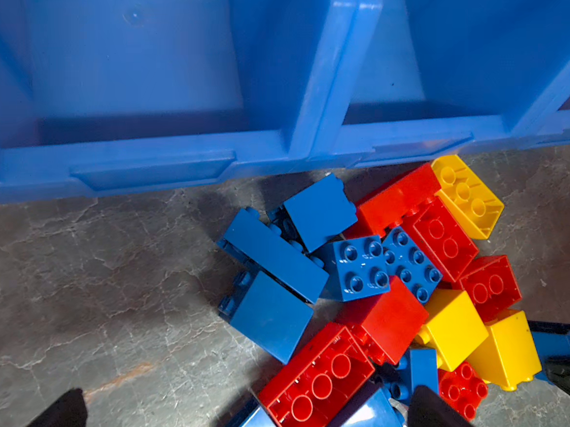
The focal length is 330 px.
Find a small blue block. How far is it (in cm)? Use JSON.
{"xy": [355, 263], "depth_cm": 18.8}
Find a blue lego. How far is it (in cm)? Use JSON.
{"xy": [265, 311], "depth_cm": 17.7}
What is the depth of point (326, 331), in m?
0.204
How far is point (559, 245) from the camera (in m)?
0.284
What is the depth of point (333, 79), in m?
0.141
